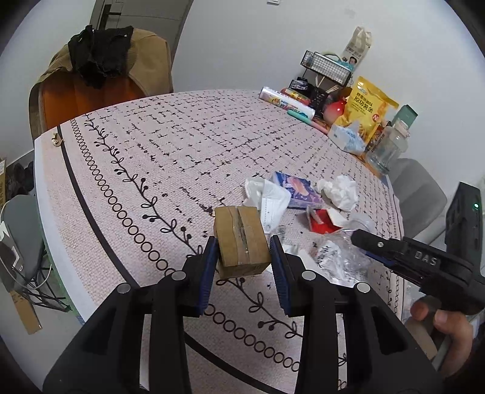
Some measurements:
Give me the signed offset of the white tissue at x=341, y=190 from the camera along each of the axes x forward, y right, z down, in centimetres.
(27.4, 16.1, -0.6)

